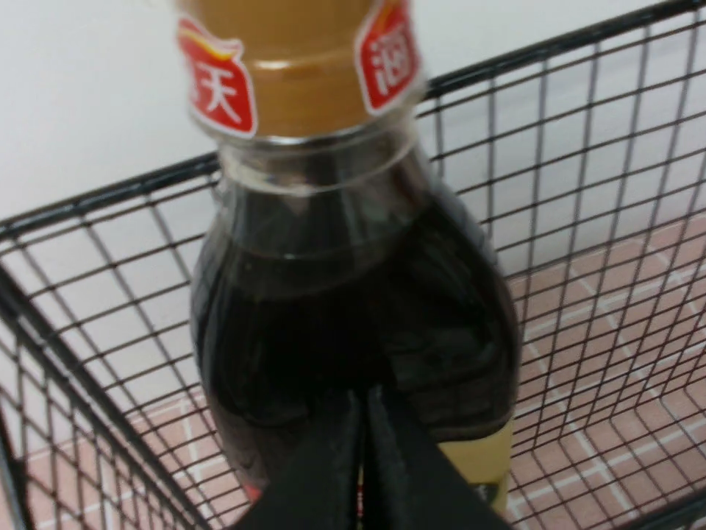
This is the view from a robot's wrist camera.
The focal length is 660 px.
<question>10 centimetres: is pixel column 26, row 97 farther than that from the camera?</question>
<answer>yes</answer>
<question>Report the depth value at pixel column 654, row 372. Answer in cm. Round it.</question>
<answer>36 centimetres</answer>
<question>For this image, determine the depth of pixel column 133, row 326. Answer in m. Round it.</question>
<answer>0.32 metres</answer>
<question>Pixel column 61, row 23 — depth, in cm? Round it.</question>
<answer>21 centimetres</answer>
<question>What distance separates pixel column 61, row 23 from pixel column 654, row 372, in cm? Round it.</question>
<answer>32 centimetres</answer>
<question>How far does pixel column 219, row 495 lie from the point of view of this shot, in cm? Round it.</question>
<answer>34 centimetres</answer>
